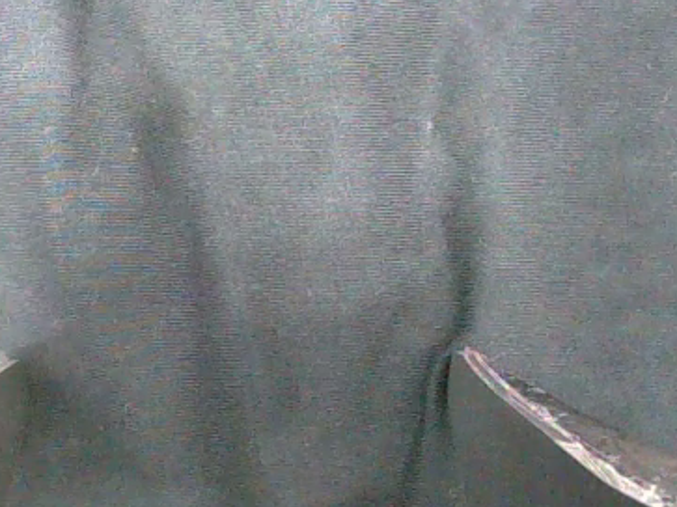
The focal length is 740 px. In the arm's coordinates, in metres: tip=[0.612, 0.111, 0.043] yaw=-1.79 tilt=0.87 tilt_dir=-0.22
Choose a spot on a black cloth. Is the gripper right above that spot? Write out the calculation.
Black cloth: at (241, 150)
Spot straight below the gripper: (234, 368)
Error right in the picture ≈ 0.002 m
Error up in the picture ≈ 0.046 m
Picture right, in the arm's axes = (cos(yaw), sin(yaw)) = (cos(-1.79), sin(-1.79)) = (-0.217, -0.976)
Picture up, in the arm's axes = (-sin(yaw), cos(yaw)) = (0.976, -0.217)
Move = error right · picture right + error up · picture up = 0.002 · (-0.217, -0.976) + 0.046 · (0.976, -0.217) = (0.044, -0.012) m
Target = tip + move = (0.612, 0.111) + (0.044, -0.012) = (0.656, 0.099) m
Distance to move = √(0.044² + (-0.012)²) = 0.046 m
Lined up (within 0.02 m)? 0.046 ≥ 0.02, so no
